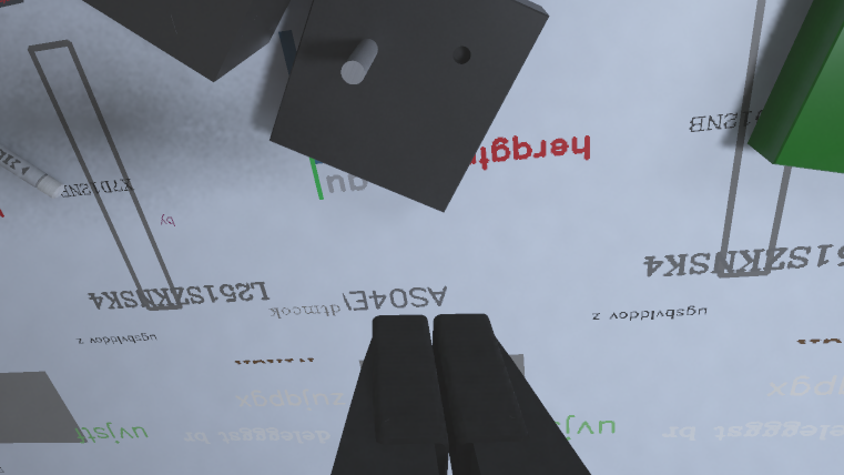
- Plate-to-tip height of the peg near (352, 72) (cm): 3
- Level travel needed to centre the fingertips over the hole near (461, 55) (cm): 3
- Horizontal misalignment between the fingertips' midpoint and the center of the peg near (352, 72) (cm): 4
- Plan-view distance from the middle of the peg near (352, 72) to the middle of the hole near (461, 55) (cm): 3
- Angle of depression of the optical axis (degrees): 58
